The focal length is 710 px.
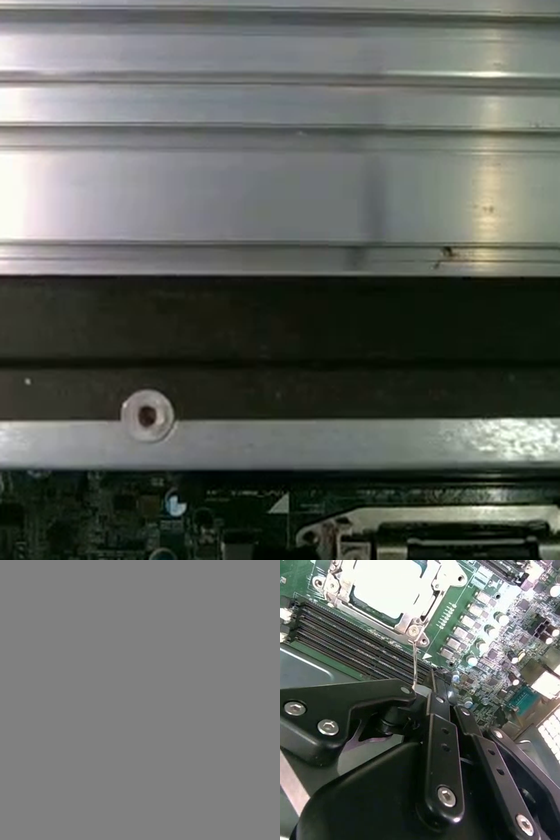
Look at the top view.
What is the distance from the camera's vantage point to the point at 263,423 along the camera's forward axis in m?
0.07

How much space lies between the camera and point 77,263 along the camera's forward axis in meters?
0.23

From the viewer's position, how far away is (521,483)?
218mm

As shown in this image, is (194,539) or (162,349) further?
(194,539)

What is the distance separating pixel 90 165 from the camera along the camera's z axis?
23.3 cm

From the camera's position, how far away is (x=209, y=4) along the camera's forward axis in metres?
0.24

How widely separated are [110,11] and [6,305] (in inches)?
7.69

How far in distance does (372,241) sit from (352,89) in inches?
2.03

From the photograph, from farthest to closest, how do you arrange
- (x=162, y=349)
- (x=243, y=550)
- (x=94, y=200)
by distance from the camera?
1. (x=94, y=200)
2. (x=243, y=550)
3. (x=162, y=349)

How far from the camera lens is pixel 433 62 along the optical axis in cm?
24.3

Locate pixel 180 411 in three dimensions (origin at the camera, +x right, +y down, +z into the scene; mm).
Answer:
(-10, 13, 67)

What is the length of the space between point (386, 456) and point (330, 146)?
7.16 inches

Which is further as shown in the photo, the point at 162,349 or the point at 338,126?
the point at 338,126

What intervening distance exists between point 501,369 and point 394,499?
158 millimetres

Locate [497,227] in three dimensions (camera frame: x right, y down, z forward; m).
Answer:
(0.073, -0.018, 0.242)

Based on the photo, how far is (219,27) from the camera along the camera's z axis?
237mm

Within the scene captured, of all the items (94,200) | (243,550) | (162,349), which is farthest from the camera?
(94,200)

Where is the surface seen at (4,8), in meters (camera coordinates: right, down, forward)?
(-0.091, -0.090, 0.231)

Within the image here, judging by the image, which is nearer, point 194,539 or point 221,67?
point 194,539

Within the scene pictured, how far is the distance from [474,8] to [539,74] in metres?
0.03

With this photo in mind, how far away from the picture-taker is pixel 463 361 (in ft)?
0.23

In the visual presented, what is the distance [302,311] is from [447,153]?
189 mm

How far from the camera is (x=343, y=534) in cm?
21.3
